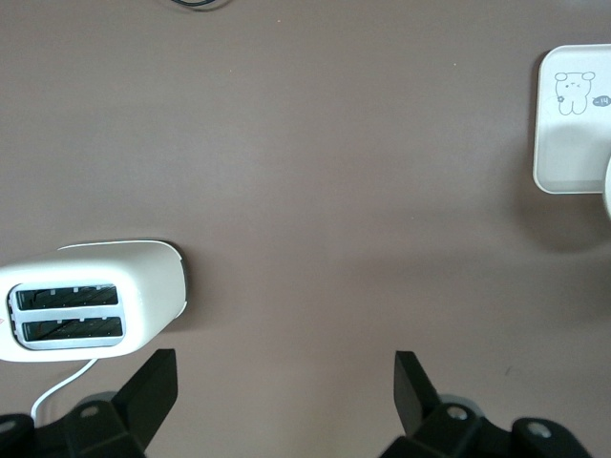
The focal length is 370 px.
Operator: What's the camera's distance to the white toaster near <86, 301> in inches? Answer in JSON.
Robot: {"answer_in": 19.1}
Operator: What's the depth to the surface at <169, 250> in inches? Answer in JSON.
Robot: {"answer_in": 23.2}
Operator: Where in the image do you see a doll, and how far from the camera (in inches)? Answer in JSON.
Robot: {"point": null, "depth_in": null}
